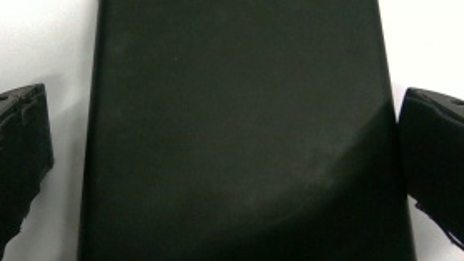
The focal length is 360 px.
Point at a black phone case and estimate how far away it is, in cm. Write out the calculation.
Pixel: (244, 186)
Endpoints: (94, 87), (389, 87)
Apparent size = 389 - 94 = 295 px
Real size: about 7.1 cm
Distance = focal length * real size / apparent size = 360 * 7.1 / 295 = 8.7 cm
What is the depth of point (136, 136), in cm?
8.3
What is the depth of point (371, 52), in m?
0.09
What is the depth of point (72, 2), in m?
0.11
